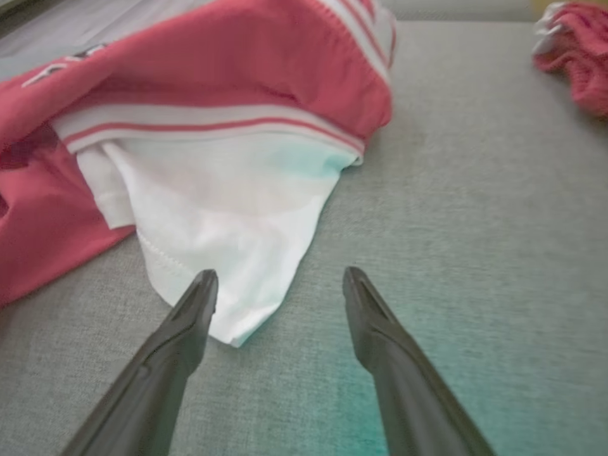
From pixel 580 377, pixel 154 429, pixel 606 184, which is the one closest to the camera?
pixel 154 429

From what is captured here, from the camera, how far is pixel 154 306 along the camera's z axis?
13.1 cm

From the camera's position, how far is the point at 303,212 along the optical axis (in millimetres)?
155

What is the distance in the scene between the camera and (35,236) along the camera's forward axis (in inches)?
5.12

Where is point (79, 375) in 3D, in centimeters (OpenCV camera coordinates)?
(-9.4, 6.2, 11.7)

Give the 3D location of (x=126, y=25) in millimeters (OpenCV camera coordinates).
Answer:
(-948, -1092, 1648)

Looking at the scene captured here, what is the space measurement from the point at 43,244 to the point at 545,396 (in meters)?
0.215

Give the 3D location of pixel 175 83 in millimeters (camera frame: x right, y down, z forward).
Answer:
(-64, -71, 154)

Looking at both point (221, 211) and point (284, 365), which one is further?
point (221, 211)

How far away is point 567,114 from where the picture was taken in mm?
206

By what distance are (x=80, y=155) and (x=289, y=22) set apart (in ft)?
0.379

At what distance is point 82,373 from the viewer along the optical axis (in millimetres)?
117

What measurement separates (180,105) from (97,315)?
0.361 feet

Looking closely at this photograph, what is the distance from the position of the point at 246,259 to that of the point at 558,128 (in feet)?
0.648

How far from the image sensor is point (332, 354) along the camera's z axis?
119 millimetres

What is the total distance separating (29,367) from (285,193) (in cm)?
14.2

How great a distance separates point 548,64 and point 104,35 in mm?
1989

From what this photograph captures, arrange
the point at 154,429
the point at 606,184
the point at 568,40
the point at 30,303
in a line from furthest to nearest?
the point at 568,40 > the point at 606,184 > the point at 30,303 > the point at 154,429

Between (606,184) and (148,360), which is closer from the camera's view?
(148,360)

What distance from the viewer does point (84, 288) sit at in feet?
0.450

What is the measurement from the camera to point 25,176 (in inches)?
5.30

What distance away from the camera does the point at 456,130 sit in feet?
0.638
